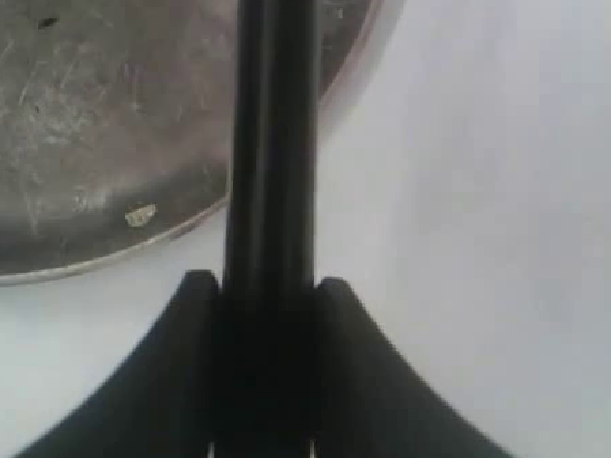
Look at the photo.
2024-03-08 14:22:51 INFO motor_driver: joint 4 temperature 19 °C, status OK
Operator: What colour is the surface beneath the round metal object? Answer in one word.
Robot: White
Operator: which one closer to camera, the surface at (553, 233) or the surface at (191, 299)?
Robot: The surface at (191, 299).
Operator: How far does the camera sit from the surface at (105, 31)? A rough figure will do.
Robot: About 21 cm.
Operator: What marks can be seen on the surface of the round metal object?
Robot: Scratches and small specks
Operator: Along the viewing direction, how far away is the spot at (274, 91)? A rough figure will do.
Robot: About 11 cm.
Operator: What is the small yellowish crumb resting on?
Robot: The crumb is on the dark round metal pan or plate.
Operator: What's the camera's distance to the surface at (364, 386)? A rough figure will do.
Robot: About 8 cm.
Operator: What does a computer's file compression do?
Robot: It makes files take up less storage space by encoding their data more efficiently.
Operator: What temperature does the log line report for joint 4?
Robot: 19 °C
